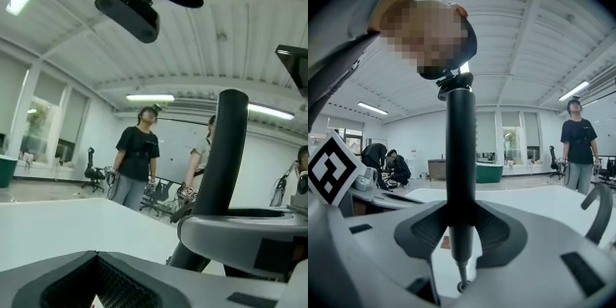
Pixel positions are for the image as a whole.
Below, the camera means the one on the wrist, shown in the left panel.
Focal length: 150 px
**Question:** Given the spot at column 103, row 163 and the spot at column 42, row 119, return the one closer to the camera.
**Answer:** spot at column 42, row 119

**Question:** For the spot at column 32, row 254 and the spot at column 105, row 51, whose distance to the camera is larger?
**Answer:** spot at column 105, row 51

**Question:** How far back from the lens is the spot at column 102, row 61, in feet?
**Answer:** 9.1

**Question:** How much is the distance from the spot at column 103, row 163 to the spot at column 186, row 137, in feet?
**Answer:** 10.7

